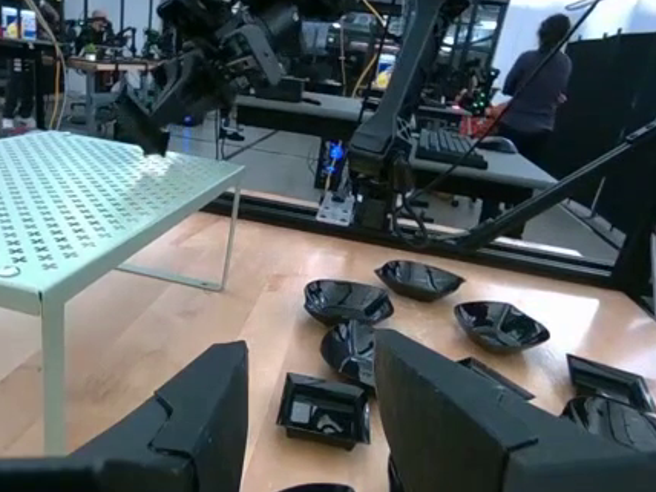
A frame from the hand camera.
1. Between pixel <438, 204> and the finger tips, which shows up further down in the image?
The finger tips
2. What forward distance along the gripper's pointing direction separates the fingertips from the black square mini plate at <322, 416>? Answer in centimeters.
~18.7 cm
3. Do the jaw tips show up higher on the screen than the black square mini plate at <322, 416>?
Yes
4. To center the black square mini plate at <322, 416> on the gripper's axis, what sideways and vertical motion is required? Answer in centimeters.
Right by 3.2 cm, down by 16.0 cm
